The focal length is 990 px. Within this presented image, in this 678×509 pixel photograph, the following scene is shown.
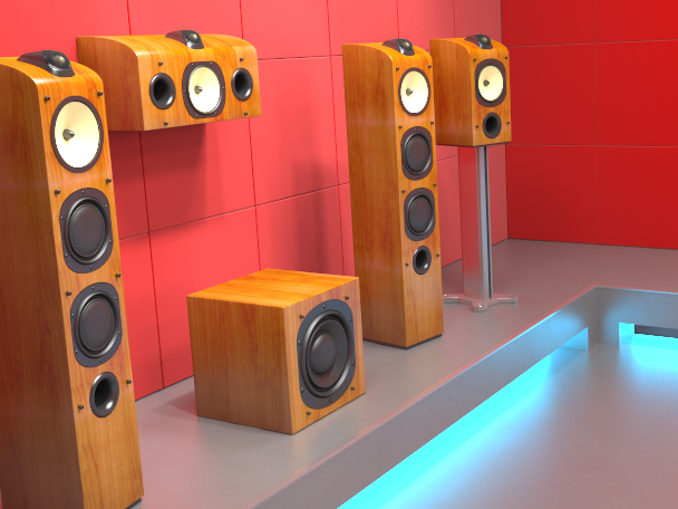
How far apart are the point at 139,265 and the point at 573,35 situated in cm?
265

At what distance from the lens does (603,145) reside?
476cm

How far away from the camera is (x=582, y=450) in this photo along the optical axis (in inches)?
121

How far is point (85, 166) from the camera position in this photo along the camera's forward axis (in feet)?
7.10

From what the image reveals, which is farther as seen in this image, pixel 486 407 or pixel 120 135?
pixel 486 407

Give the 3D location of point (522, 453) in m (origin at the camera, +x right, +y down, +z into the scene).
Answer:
(0.58, 0.63, 3.09)

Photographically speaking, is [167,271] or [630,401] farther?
[630,401]

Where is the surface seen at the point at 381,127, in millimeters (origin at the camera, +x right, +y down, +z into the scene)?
(143, -422, 3284)

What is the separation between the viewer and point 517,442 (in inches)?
125

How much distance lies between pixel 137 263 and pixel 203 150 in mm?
446

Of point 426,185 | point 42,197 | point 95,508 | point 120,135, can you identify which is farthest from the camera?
point 426,185

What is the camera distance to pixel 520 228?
5.11 meters

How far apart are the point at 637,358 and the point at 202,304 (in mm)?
1926

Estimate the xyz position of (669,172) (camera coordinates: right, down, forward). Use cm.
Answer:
(158, -39, 459)

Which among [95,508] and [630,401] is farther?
[630,401]

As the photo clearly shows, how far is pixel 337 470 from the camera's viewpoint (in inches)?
102

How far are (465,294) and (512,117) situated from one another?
4.59 ft

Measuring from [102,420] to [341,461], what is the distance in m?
0.66

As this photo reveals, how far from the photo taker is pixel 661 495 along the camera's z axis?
274 cm

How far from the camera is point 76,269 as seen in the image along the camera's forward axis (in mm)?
2159

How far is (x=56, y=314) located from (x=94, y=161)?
0.34m

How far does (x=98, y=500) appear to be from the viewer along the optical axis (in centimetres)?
226

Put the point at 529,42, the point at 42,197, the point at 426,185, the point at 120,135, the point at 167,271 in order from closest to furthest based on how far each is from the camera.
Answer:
the point at 42,197, the point at 120,135, the point at 167,271, the point at 426,185, the point at 529,42
